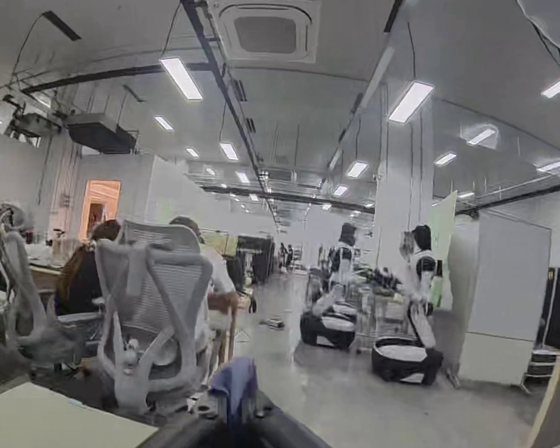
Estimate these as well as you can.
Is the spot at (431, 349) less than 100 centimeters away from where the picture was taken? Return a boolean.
False
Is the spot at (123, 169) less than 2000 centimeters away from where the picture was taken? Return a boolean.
True
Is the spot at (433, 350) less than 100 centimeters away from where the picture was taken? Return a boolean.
False
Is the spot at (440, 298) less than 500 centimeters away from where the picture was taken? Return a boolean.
True
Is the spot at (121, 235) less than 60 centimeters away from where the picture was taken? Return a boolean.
False
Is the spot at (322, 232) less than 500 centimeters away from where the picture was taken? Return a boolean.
False
